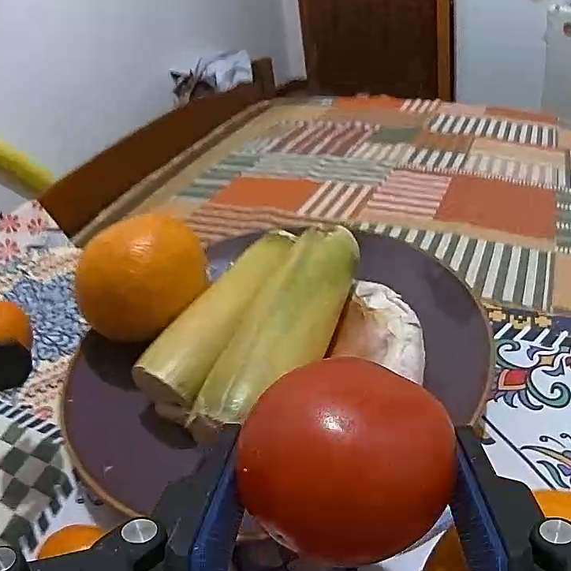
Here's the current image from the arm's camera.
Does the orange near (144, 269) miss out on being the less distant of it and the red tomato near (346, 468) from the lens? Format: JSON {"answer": "yes"}
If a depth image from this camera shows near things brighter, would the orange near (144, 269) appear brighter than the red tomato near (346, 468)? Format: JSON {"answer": "no"}
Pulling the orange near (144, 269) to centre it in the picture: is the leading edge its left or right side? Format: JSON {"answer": "right"}
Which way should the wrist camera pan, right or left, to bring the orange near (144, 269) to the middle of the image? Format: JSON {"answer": "left"}
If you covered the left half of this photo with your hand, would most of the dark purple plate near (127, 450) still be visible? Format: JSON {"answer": "no"}
